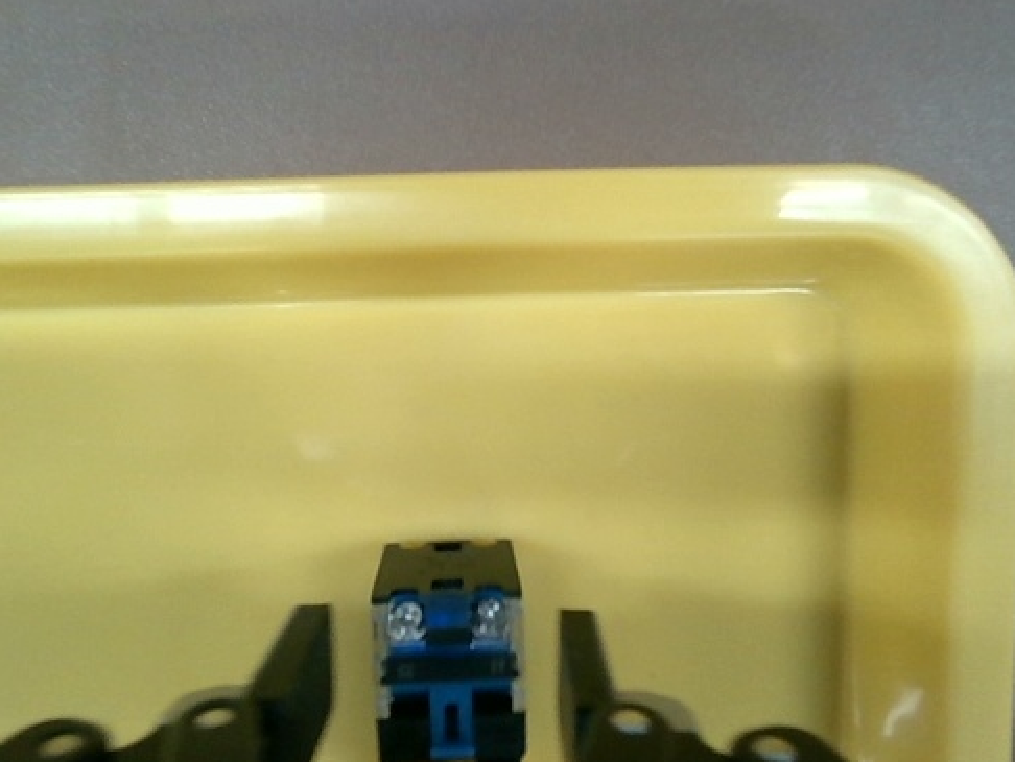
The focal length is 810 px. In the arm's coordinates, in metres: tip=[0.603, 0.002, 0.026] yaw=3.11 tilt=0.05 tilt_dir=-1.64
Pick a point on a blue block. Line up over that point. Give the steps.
Blue block: pixel (443, 683)
Going straight down, the gripper lands at: (448, 656)
Offset right in the picture ≈ 0.000 m
Offset up in the picture ≈ -0.002 m
Picture right, in the arm's axes = (cos(yaw), sin(yaw)) = (cos(3.11), sin(3.11)) = (-1.000, 0.032)
Picture up, in the arm's axes = (-sin(yaw), cos(yaw)) = (-0.032, -1.000)
Move = offset right × picture right + offset up × picture up = 0.000 × (-1.000, 0.032) + (-0.002) × (-0.032, -1.000) = (0.000, 0.002) m
New position = tip + move = (0.603, 0.002) + (0.000, 0.002) = (0.603, 0.004) m
Length of the move = √(0.000² + 0.002²) = 0.002 m
Lined up already (within 0.02 m)? 0.002 < 0.02, so yes
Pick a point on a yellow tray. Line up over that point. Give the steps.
Yellow tray: pixel (80, 485)
Going straight down, the gripper lands at: (448, 656)
Offset right in the picture ≈ -0.086 m
Offset up in the picture ≈ 0.031 m
Picture right, in the arm's axes = (cos(yaw), sin(yaw)) = (cos(3.11), sin(3.11)) = (-1.000, 0.032)
Picture up, in the arm's axes = (-sin(yaw), cos(yaw)) = (-0.032, -1.000)
Move = offset right × picture right + offset up × picture up = -0.086 × (-1.000, 0.032) + 0.031 × (-0.032, -1.000) = (0.085, -0.034) m
New position = tip + move = (0.603, 0.002) + (0.085, -0.034) = (0.688, -0.032) m
Length of the move = √(0.085² + (-0.034)²) = 0.092 m
Lined up already (within 0.02 m)? 0.092 ≥ 0.02, so no
